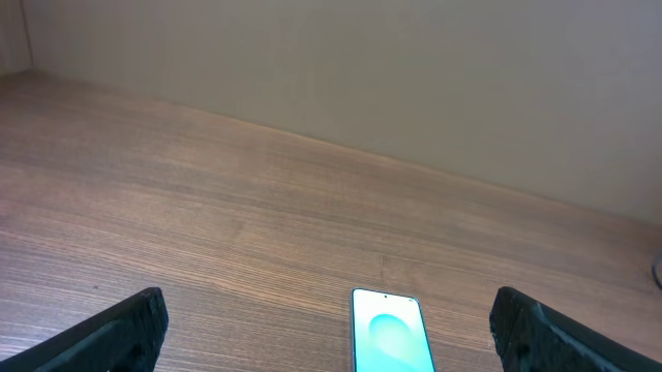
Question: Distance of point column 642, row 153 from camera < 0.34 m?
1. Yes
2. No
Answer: 2.

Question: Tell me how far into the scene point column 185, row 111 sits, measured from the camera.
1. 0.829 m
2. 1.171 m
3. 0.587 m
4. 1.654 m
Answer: 3.

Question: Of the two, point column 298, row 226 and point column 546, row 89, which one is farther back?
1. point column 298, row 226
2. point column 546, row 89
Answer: 2.

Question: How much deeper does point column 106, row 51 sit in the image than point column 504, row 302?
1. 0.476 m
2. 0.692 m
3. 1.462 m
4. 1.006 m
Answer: 1.

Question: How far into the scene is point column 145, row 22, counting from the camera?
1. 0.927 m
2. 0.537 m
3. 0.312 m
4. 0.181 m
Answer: 2.

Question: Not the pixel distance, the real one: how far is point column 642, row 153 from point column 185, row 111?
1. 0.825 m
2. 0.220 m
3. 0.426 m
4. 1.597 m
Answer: 1.

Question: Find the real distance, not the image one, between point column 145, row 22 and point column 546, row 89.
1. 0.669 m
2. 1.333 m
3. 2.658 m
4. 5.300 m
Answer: 1.

